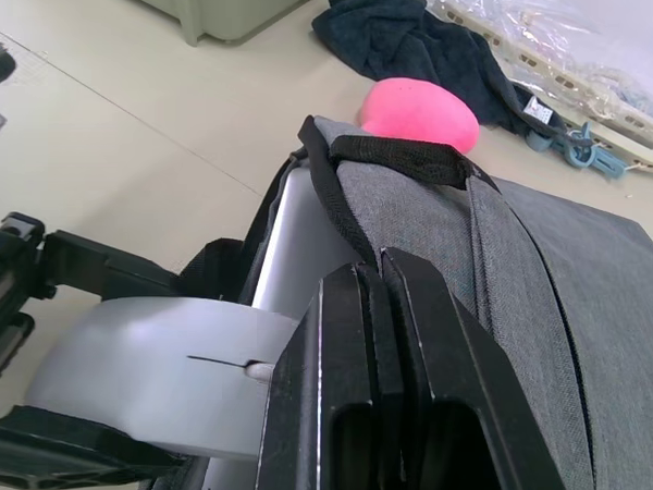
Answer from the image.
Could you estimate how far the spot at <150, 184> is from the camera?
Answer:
Approximately 27.9 centimetres.
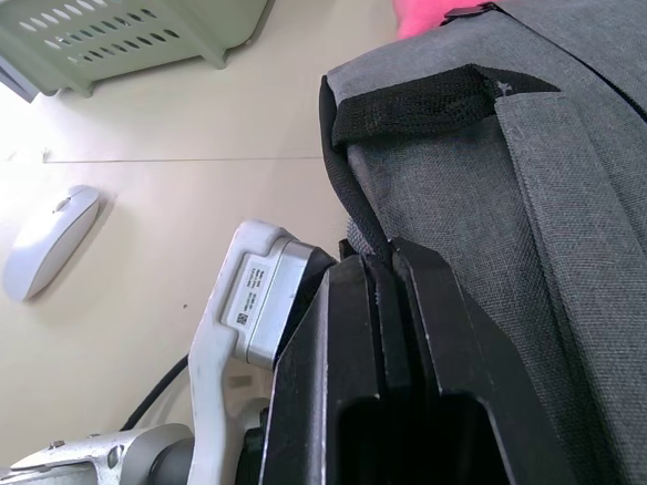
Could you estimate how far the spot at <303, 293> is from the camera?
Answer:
Approximately 11.7 centimetres.
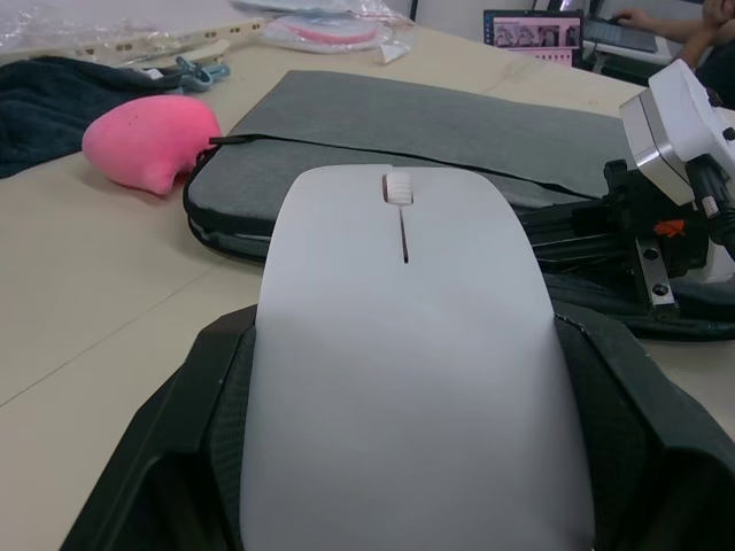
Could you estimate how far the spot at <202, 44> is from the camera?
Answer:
Approximately 54.5 centimetres.
